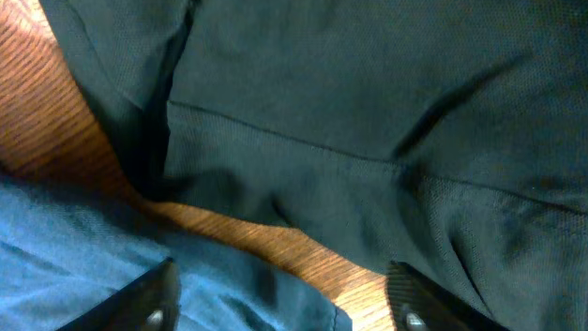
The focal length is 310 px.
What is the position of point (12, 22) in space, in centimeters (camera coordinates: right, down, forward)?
(-10.4, -5.3, 11.0)

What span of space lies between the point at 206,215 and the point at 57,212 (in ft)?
0.201

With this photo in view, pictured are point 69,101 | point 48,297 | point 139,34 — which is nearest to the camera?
point 139,34

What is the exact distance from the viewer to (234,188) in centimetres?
11.8

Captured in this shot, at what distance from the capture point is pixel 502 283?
0.394ft

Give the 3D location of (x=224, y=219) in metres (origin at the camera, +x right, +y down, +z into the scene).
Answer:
(-0.031, 0.024, 0.136)

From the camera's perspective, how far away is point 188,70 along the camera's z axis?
0.102 metres

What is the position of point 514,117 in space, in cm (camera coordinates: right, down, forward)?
(7.1, -1.5, 9.8)

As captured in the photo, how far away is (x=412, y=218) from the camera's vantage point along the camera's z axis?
0.377 ft

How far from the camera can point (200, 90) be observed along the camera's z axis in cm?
10.1

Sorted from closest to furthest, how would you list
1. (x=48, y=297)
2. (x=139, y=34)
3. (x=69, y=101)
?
1. (x=139, y=34)
2. (x=69, y=101)
3. (x=48, y=297)

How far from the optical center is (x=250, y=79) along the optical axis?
10.0 centimetres

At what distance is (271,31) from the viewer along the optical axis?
0.093m

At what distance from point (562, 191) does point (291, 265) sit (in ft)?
0.355

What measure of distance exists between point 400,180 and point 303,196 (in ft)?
0.122

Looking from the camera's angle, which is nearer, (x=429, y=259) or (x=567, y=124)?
(x=567, y=124)

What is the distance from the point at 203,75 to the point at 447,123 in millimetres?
84

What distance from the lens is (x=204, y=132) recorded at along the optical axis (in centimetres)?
10.7

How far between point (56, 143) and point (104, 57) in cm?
5.1

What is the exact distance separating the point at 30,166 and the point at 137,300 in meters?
0.100

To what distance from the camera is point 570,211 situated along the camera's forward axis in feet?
0.349

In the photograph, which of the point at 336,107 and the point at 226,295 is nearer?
the point at 336,107
